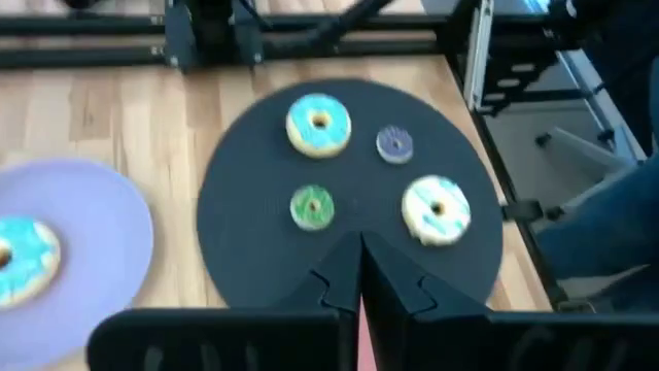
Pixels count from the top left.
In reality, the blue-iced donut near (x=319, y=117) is 3.2 inches wide.
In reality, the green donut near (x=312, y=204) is 2.0 inches wide.
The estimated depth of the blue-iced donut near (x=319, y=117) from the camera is 16.9 inches.
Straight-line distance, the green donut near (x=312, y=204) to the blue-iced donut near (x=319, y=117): 4.5 inches.
